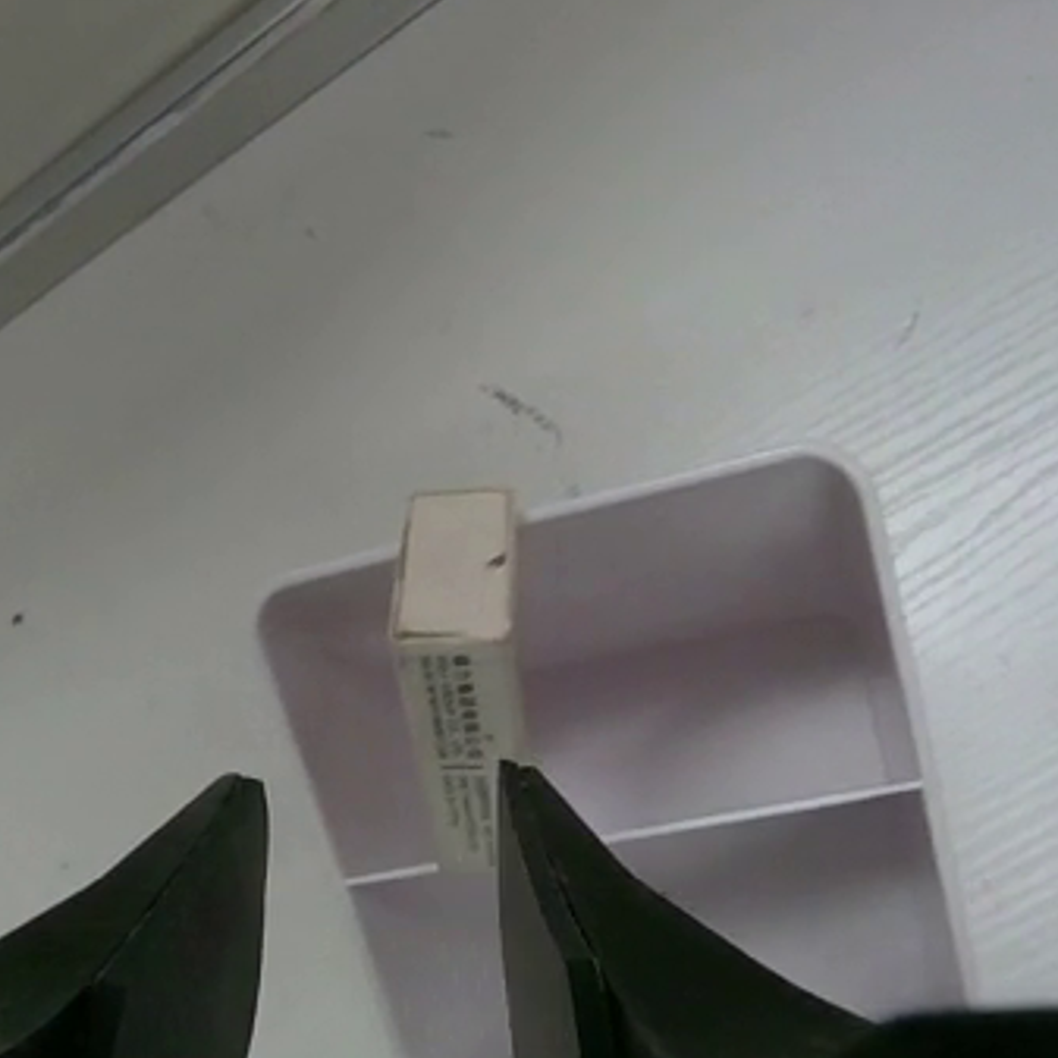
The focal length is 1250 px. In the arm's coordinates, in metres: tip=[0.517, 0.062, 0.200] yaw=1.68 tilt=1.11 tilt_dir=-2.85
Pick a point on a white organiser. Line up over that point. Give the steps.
White organiser: at (748, 663)
Going straight down, the gripper lands at: (476, 812)
Gap right in the image ≈ 0.027 m
Gap up in the image ≈ 0.040 m
Image right, in the arm's axes = (cos(yaw), sin(yaw)) = (cos(1.68), sin(1.68)) = (-0.109, 0.994)
Image up, in the arm's axes = (-sin(yaw), cos(yaw)) = (-0.994, -0.109)
Move = gap right × image right + gap up × image up = 0.027 × (-0.109, 0.994) + 0.040 × (-0.994, -0.109) = (-0.043, 0.022) m
New position = tip + move = (0.517, 0.062) + (-0.043, 0.022) = (0.474, 0.084) m
Length of the move = √((-0.043)² + 0.022²) = 0.048 m
Lined up already (within 0.02 m)? 0.048 ≥ 0.02, so no
